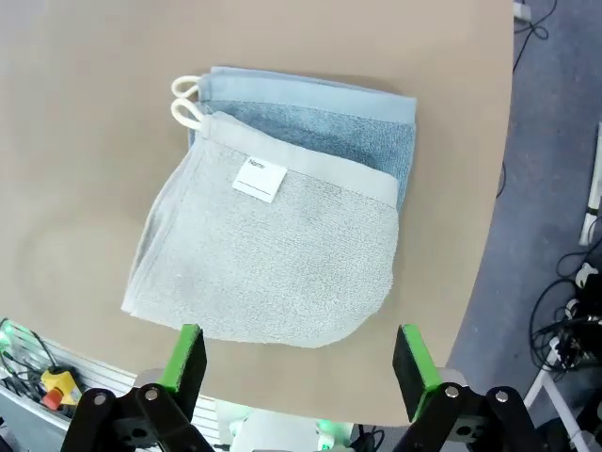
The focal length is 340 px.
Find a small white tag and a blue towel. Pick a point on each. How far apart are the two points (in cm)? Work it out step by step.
Small white tag: pixel (260, 180), depth ≈ 22.5 cm
Blue towel: pixel (330, 117), depth ≈ 23.4 cm
Gap across the image ≈ 6.8 cm
Depth gap = 23.4 − 22.5 = 0.9 cm
Distance = √(gap across the image² + depth gap²) = √(6.8² + 0.9²) = 6.9 cm
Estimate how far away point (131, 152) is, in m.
0.284
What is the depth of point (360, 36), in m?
0.231
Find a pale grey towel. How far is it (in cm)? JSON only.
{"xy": [267, 254], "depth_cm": 22.3}
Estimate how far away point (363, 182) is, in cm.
21.2
